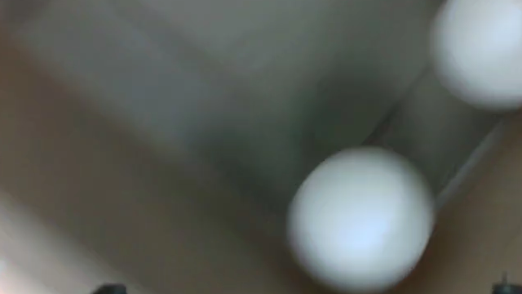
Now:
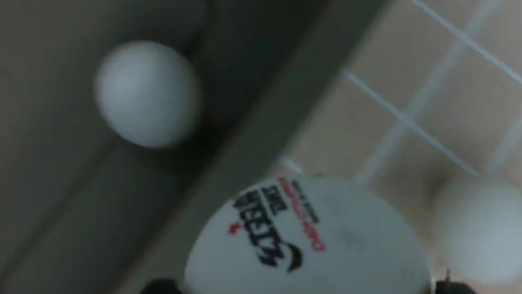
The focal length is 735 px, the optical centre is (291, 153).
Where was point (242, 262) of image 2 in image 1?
moved
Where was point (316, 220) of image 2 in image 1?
moved
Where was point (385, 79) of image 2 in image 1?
out of view
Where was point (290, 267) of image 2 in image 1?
moved
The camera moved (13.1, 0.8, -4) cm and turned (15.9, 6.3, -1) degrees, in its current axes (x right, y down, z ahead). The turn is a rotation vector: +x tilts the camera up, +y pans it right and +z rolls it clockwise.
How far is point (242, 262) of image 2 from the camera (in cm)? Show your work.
Same point in image 1: it moved, so can't triangulate
Estimated depth ≈ 10.4 cm
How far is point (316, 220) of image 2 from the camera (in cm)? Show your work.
Same point in image 1: it moved, so can't triangulate
Estimated depth ≈ 10.9 cm
